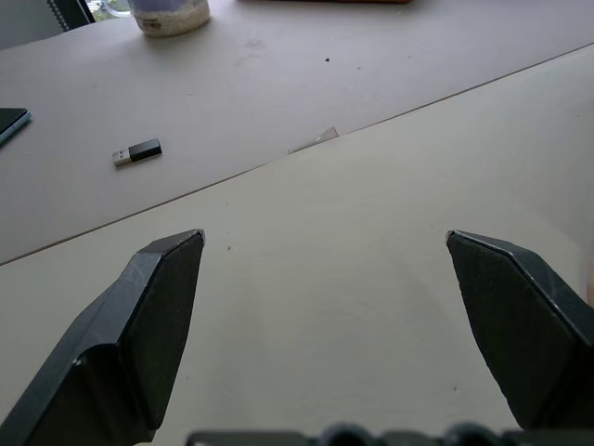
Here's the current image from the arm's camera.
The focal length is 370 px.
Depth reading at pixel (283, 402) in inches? 5.0in.
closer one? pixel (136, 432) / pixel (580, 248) Pixel (136, 432).
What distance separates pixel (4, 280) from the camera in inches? 7.8in.
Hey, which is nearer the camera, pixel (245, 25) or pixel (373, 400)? Pixel (373, 400).
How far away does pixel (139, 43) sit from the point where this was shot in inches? 15.5in.
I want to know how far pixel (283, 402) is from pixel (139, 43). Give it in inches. 16.1in.
